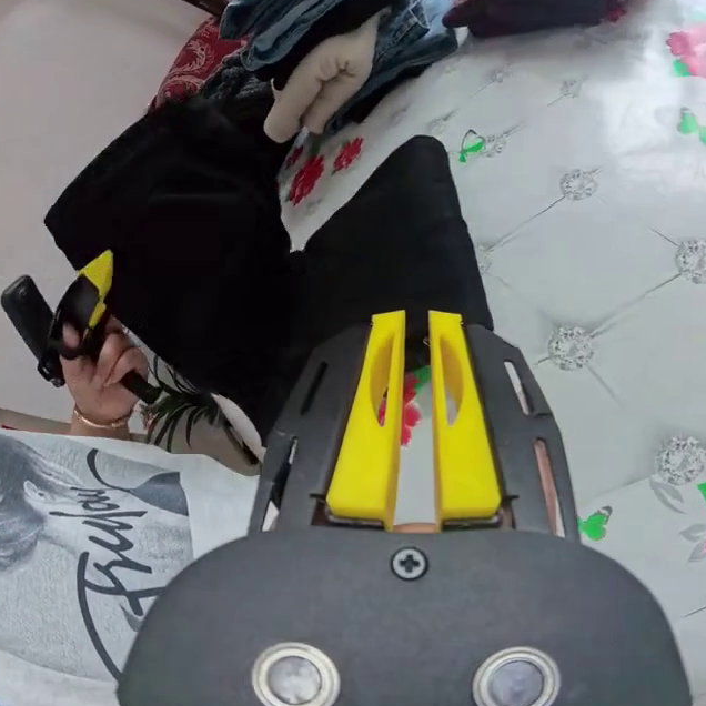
distance camera to the point at (x=533, y=208) (centimetres): 24.8
the point at (x=556, y=369) distance from viewpoint (centimetres): 21.8
the point at (x=309, y=76) or the point at (x=554, y=83) in front: point at (x=554, y=83)
distance from camera to the point at (x=570, y=364) (centimetres): 20.9
the point at (x=145, y=430) z-depth (centimetres): 165.0
the point at (x=629, y=194) range from camera (centimetres): 17.3
real distance the point at (x=309, y=76) to the point at (x=554, y=83) (centimetres): 47.4
3D dist the point at (x=570, y=364) to the point at (x=556, y=369) (centimetres): 1.2
